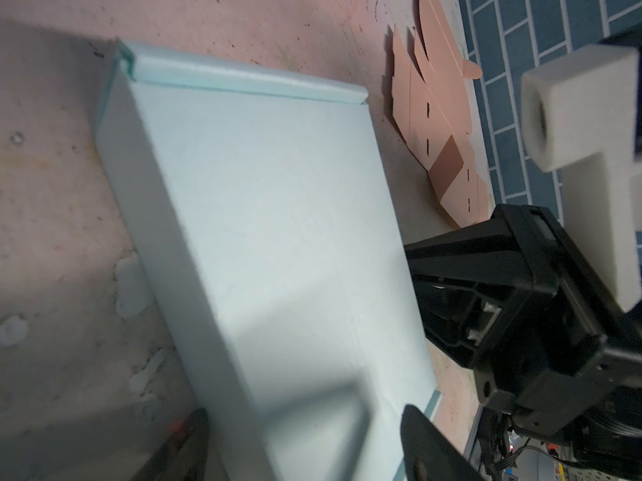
**Question:** Compared with the jaws, is the rolled lip on the left or the right?
**Answer:** left

**Question:** Compute the distance along the gripper's forward axis from the finger tips to the rolled lip. (Unit: inches) Spell it out.
**Answer:** one inch

**Question:** From the wrist camera's point of view, how high or low is the rolled lip relative to the gripper's aim in inches? Spell it out.
**Answer:** up four inches

